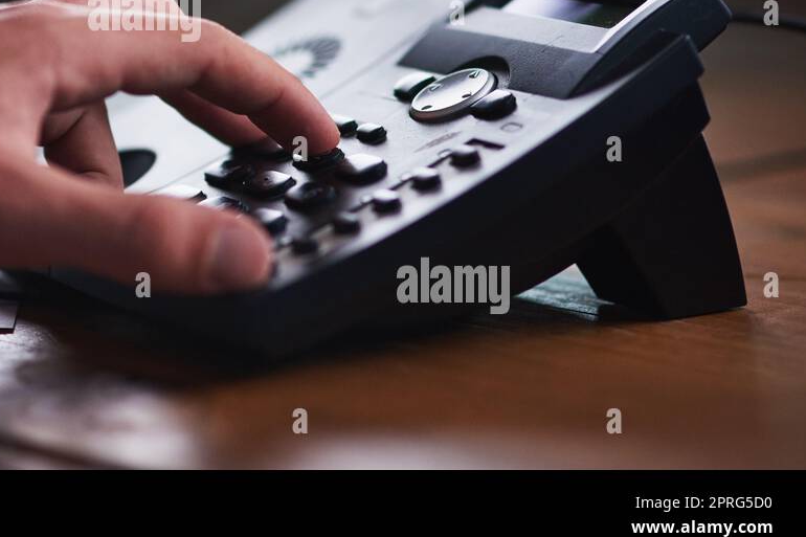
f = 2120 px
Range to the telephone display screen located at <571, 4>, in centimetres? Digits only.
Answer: 66.2
